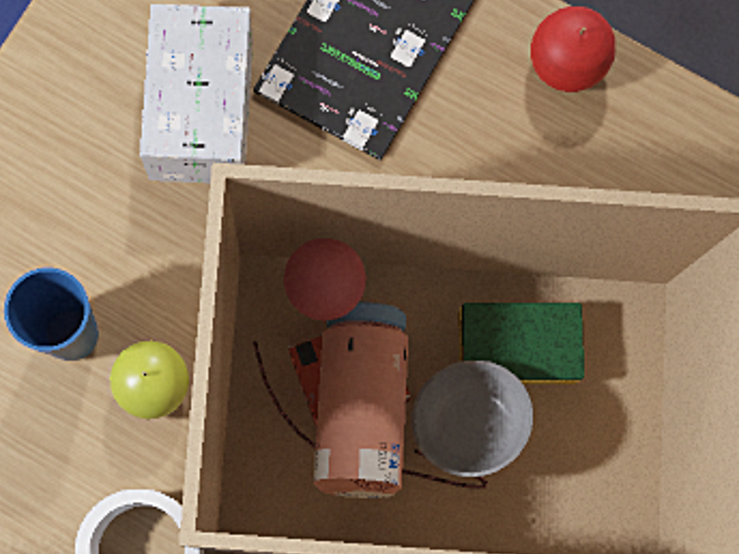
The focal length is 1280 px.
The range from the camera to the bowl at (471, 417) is 103.6 centimetres.
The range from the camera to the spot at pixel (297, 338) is 107.3 centimetres.
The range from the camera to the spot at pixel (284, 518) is 103.9 centimetres.
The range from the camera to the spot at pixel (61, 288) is 100.9 centimetres.
